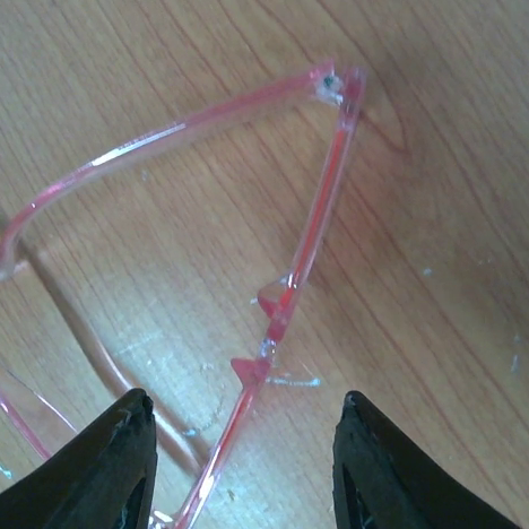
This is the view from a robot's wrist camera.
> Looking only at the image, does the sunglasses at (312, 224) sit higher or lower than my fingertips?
higher
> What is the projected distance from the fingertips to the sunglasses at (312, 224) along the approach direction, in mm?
approx. 62 mm
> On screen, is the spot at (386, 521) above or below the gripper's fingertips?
below
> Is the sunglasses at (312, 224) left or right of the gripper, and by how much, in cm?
2.1 cm right
